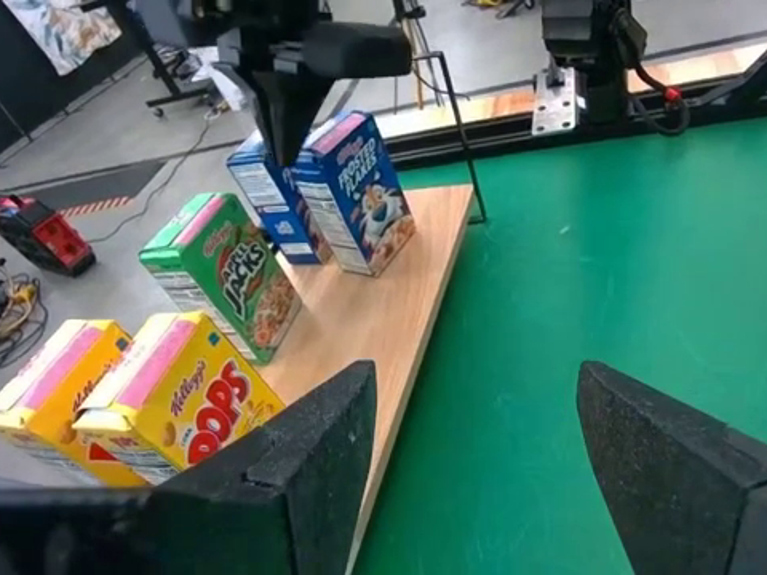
left/right + up/down from the gripper axis to the blue cereal box located at 347,176
Reply in plain English. Slide 79 mm to the left and 1 mm up.
The yellow cereal box located at 182,398: still ahead of the fingertips after they advance 60 mm in the direction they face? Yes or no? yes
the move, not forward, that aims the claw at the yellow cereal box located at 182,398? Reply in plain English. Jog 139 mm to the left and 87 mm down.
How far should the hand move laterally to line up with the green box located at 208,256? Reply in plain English. Roughly 169 mm to the left.
Along the approach direction, how far must the gripper still advance to reach the blue cereal box located at 347,176? Reply in plain English. About 325 mm.
Is the green box located at 208,256 beyond where the jaws end up after a 100 mm advance along their pointing direction? Yes or no? yes
